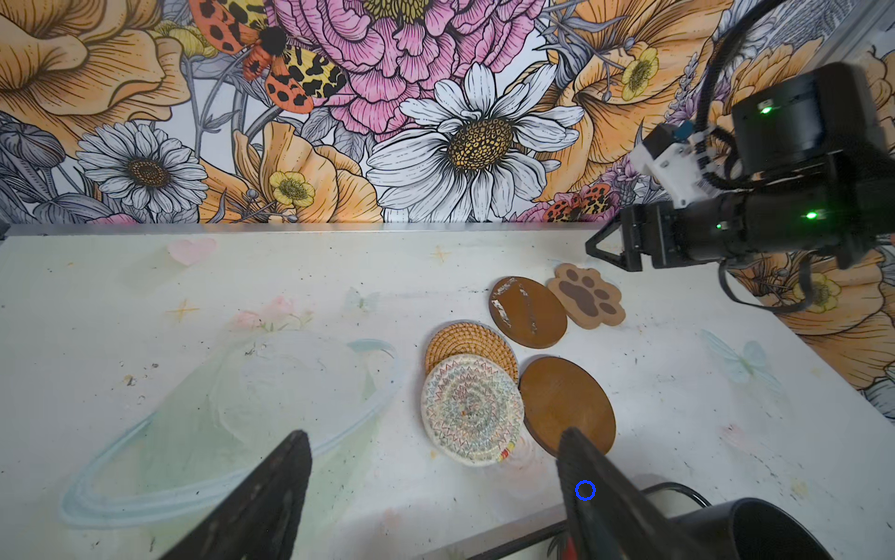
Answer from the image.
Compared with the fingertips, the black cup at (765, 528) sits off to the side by 24.7 cm to the right.
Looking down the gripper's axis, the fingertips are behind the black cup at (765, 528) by 6.5 cm.
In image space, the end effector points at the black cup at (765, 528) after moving down.
